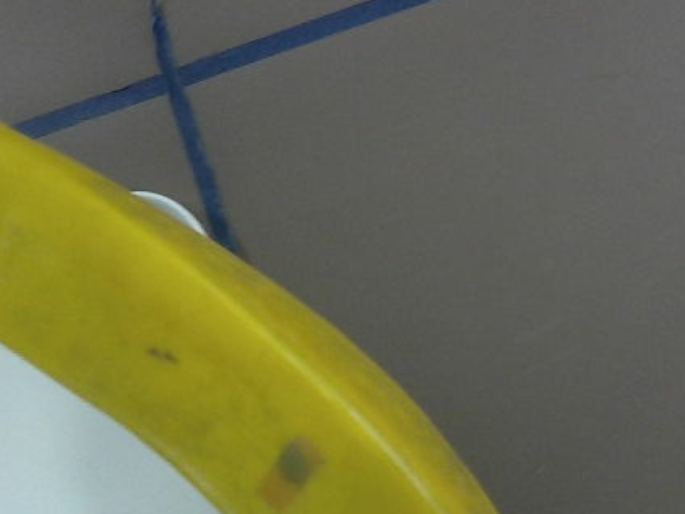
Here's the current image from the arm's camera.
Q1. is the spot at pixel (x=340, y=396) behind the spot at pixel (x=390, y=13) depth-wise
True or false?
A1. false

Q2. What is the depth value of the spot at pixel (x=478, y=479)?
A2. approx. 0.336 m

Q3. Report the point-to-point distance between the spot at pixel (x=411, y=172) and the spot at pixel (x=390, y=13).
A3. approx. 0.075 m

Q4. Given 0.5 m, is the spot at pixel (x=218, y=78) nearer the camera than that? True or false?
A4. true

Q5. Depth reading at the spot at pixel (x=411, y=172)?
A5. approx. 0.350 m

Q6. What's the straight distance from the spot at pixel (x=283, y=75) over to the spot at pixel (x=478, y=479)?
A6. approx. 0.209 m

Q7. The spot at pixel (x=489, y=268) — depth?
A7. approx. 0.341 m

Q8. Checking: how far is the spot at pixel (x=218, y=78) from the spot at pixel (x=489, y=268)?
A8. approx. 0.157 m

